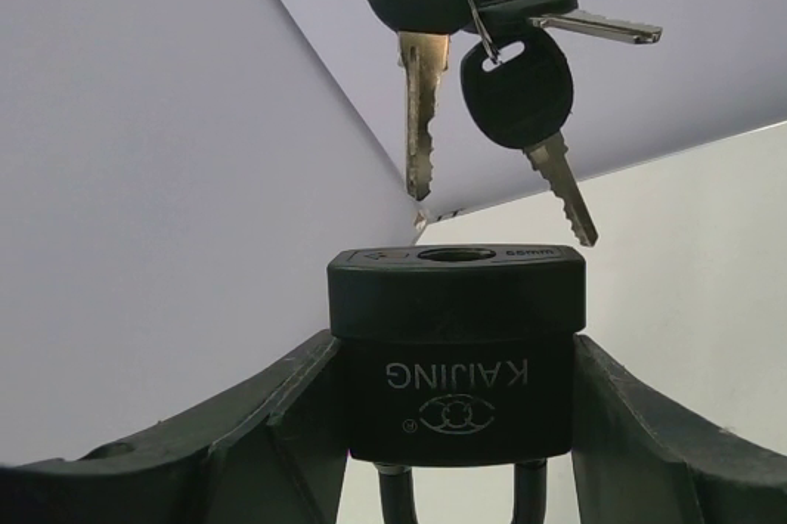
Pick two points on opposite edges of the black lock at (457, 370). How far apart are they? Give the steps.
Actual span ≈ 4.9 cm
Edge pixels: (455, 246), (460, 466)
Span in pixels = √((460 − 455)² + (466 − 246)²) = 220 px
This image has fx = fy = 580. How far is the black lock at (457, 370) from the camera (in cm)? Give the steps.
Depth = focal length × actual span / span in pixels = 580 × 4.9 / 220 = 12.9 cm
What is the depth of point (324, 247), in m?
0.728
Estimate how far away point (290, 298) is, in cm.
67.0
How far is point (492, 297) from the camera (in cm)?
11.8
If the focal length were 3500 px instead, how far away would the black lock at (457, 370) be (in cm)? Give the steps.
Depth = focal length × actual span / span in pixels = 3500 × 4.9 / 220 = 78.0 cm
